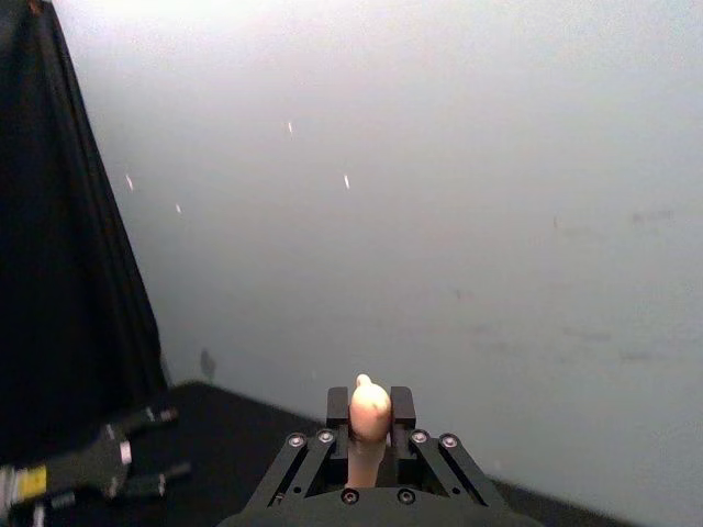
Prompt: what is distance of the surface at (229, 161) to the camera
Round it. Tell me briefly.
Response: Somewhere near 67 centimetres.

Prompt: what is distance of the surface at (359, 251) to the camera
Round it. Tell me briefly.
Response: Somewhere near 54 centimetres.

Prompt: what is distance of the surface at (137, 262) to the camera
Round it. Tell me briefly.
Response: Somewhere near 100 centimetres.

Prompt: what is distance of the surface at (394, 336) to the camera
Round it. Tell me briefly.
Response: Somewhere near 54 centimetres.

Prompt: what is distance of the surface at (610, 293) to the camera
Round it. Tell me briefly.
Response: Somewhere near 37 centimetres.

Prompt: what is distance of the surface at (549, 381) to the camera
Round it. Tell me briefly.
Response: Somewhere near 43 centimetres.

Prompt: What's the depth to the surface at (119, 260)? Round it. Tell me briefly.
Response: 98 centimetres from the camera.

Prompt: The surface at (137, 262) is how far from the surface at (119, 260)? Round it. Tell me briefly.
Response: Roughly 4 centimetres.

